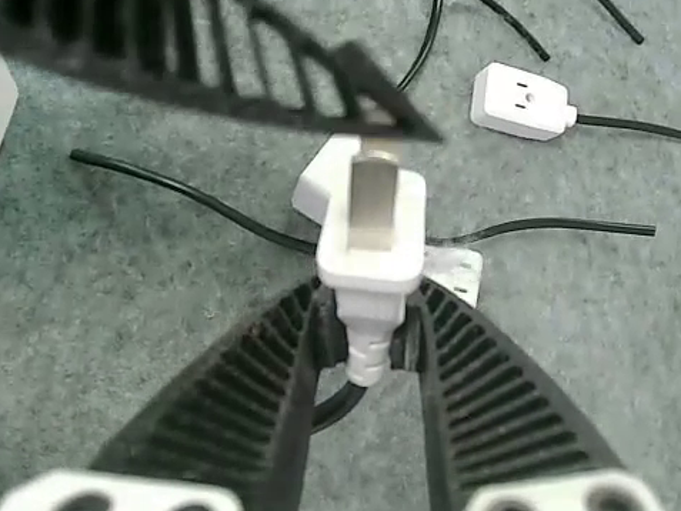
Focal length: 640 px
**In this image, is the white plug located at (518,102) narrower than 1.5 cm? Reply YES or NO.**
NO.

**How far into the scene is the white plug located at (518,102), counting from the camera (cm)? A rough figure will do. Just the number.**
34

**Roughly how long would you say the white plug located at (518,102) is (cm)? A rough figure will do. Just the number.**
6

